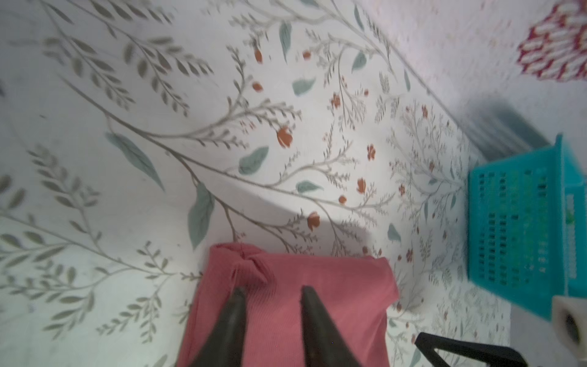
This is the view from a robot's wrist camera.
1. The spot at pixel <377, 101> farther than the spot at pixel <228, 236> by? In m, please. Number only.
0.096
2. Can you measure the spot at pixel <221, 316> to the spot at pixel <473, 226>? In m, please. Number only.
0.464
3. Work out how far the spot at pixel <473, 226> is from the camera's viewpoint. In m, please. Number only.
0.361
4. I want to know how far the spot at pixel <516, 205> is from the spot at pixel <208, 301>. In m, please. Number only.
0.450
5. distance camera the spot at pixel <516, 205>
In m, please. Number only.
0.313
